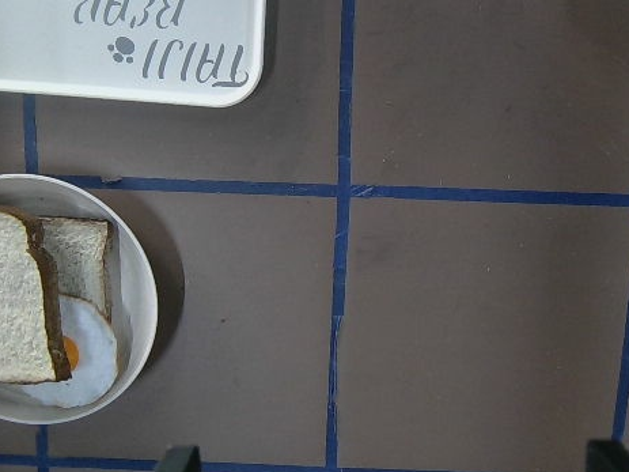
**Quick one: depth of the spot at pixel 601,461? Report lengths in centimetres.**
13.4 centimeters.

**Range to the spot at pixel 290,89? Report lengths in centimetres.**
48.6 centimeters.

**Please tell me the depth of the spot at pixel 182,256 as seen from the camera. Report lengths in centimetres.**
51.2 centimeters.

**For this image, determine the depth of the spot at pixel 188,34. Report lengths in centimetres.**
48.2 centimeters.

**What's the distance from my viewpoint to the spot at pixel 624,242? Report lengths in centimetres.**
49.2 centimeters.

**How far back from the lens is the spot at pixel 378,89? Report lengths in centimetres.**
48.2 centimeters.

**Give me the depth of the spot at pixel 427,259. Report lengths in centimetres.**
50.3 centimeters.

